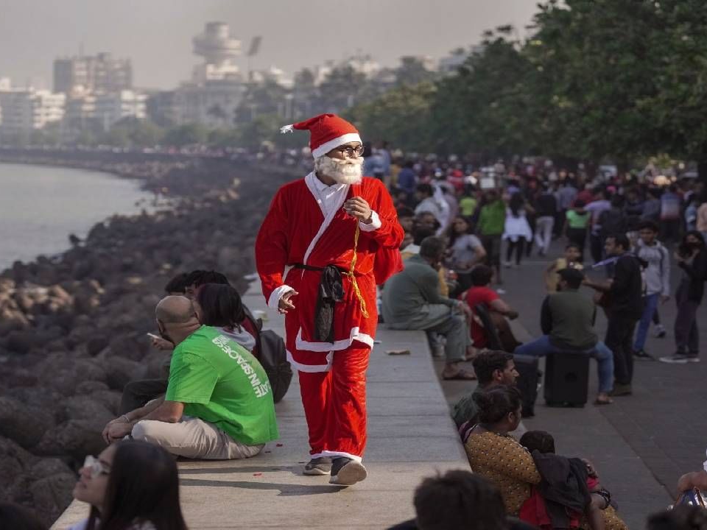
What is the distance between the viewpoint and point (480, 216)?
23.0m

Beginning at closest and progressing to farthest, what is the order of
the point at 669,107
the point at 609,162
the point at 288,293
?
the point at 288,293 → the point at 669,107 → the point at 609,162

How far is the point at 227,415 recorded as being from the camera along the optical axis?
25.6 ft

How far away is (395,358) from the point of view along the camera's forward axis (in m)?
12.5

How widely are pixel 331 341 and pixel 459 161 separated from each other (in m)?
57.2

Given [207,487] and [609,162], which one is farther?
[609,162]

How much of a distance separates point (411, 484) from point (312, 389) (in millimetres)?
724

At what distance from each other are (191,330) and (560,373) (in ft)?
17.6

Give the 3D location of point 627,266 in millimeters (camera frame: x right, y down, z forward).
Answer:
(2506, 17, 13193)

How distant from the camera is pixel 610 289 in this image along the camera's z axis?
43.2ft

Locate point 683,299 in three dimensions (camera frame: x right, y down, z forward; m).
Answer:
(3.36, 0.36, 14.69)

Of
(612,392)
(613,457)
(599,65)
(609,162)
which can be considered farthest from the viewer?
(609,162)

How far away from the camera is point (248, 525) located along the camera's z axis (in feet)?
22.3

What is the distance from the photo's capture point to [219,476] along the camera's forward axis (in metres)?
7.72

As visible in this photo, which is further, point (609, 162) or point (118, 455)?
point (609, 162)

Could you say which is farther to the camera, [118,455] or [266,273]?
[266,273]

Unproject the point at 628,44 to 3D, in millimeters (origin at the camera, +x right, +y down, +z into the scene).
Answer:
(5863, -4703, 30786)

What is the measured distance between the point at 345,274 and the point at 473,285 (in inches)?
291

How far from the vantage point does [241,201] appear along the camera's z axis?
74689mm

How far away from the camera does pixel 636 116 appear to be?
96.4 feet

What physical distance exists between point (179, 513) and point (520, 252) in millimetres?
21655

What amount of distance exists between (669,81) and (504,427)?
62.1 ft

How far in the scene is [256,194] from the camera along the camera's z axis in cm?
7962
